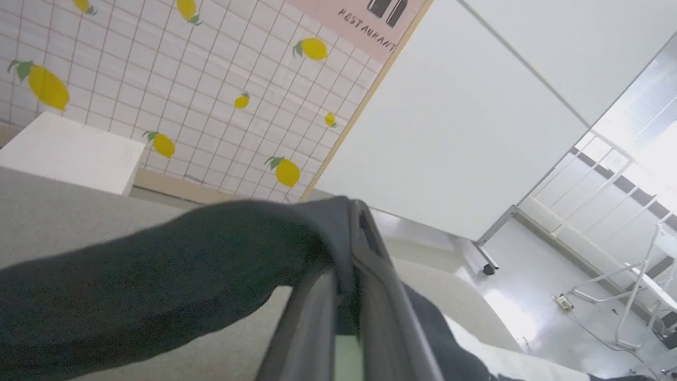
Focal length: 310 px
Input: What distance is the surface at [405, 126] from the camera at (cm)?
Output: approximately 118.4 cm
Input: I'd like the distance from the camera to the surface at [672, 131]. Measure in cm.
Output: approximately 243.9 cm
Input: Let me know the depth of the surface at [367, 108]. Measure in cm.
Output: approximately 109.4 cm
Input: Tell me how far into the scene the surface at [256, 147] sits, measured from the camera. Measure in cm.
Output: approximately 88.7 cm
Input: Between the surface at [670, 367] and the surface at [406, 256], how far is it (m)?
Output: approximately 2.232 m
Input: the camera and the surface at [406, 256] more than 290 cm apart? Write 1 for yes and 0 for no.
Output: 0
